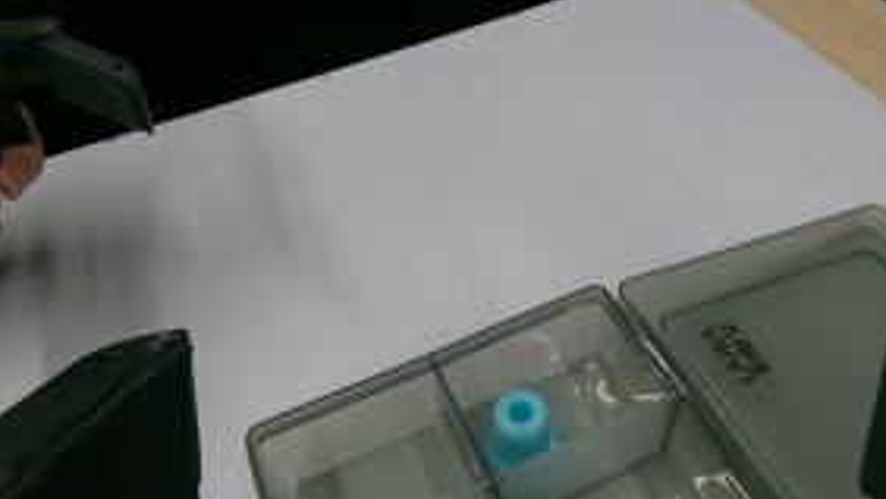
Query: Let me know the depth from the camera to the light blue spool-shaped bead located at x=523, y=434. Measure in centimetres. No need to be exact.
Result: The depth is 21cm.
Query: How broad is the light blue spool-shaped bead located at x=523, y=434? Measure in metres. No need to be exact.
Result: It's about 0.02m across.
